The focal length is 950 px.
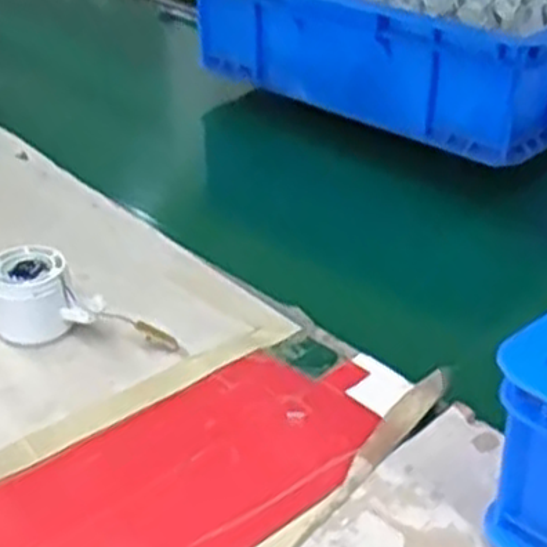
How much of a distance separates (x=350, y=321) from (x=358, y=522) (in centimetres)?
48.6

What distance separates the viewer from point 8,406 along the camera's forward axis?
0.614m

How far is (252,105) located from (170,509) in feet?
1.979

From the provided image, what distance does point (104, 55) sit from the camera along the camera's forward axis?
137.8cm

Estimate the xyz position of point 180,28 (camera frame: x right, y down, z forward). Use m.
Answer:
(-0.137, -0.357, 1.400)

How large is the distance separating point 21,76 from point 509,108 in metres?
0.762

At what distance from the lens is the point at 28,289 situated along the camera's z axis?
0.646m

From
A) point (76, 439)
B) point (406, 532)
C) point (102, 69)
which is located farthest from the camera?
point (102, 69)

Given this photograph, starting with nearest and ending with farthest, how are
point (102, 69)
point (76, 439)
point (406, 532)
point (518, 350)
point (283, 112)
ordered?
point (518, 350)
point (406, 532)
point (76, 439)
point (283, 112)
point (102, 69)

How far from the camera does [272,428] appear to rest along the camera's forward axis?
0.585 m

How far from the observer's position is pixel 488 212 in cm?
94.3

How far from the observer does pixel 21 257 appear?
668mm

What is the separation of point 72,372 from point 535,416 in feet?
1.055

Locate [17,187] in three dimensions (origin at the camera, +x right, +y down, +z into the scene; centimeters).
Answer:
(-23.8, -8.0, 87.7)

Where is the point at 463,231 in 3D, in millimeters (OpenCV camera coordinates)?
(187, -41, 953)

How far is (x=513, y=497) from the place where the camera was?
48.6 centimetres

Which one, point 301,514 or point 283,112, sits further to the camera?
point 283,112

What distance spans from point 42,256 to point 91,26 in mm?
756

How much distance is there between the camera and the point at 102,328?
2.180ft

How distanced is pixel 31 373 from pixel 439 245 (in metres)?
0.470

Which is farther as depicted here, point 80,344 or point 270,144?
point 270,144

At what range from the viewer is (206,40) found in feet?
3.424

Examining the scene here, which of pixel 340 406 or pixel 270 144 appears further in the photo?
pixel 270 144
